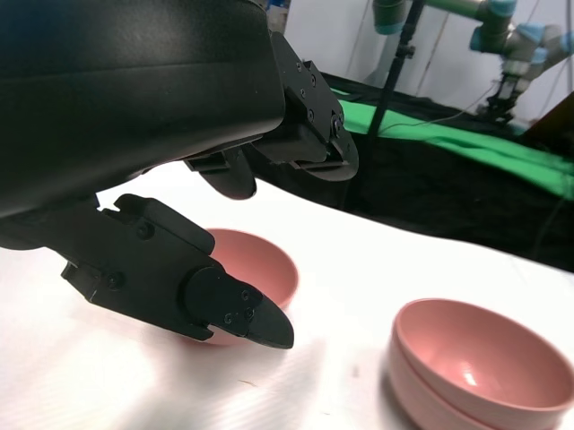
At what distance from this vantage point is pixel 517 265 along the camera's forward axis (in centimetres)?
57.4

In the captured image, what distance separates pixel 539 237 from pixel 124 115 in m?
1.023

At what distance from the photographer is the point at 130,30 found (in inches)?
2.43

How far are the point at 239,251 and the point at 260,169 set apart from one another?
522mm

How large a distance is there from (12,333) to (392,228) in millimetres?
496

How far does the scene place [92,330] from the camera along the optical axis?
0.889 feet

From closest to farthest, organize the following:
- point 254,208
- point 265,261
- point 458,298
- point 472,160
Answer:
1. point 265,261
2. point 458,298
3. point 254,208
4. point 472,160

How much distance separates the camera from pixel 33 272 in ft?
1.008

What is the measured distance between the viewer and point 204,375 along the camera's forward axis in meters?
0.260

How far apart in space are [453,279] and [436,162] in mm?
481

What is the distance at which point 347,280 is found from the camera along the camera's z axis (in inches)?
16.36

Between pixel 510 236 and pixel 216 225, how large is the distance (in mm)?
772

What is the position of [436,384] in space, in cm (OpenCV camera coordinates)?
(9.1, 10.8, 22.3)

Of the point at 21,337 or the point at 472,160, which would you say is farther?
the point at 472,160

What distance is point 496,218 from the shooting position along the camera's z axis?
34.58 inches

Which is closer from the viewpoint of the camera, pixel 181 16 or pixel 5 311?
pixel 181 16

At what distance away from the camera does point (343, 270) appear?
432 mm

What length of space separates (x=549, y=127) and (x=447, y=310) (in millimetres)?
1003

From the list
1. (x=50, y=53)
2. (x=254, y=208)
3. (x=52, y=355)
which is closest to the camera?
(x=50, y=53)

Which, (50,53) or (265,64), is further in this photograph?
(265,64)

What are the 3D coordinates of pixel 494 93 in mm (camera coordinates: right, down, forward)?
(734, -441, 1277)

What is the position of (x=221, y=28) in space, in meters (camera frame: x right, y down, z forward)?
(-0.015, -0.040, 0.076)

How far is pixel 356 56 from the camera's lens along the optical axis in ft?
6.218
